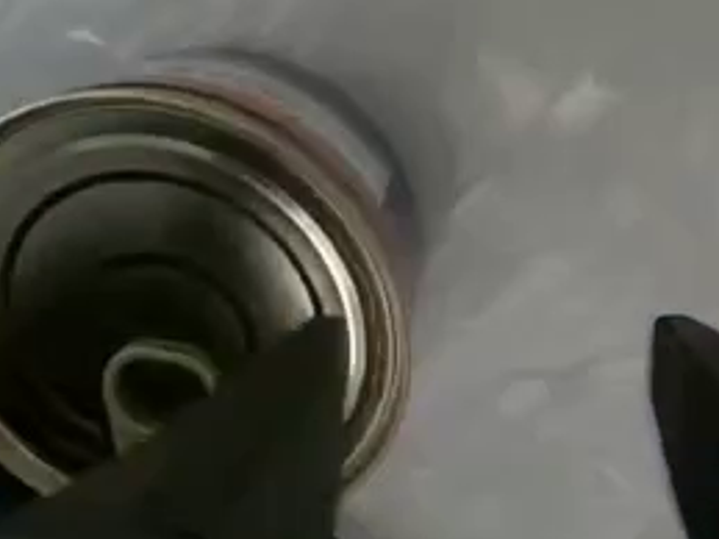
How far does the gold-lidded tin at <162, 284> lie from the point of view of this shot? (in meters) 0.135
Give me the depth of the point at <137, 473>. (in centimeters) 6.9
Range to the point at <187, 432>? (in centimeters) 7.6
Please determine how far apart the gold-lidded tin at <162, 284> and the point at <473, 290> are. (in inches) 3.0
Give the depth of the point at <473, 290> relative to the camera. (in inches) 7.4
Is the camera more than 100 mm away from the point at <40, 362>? Yes
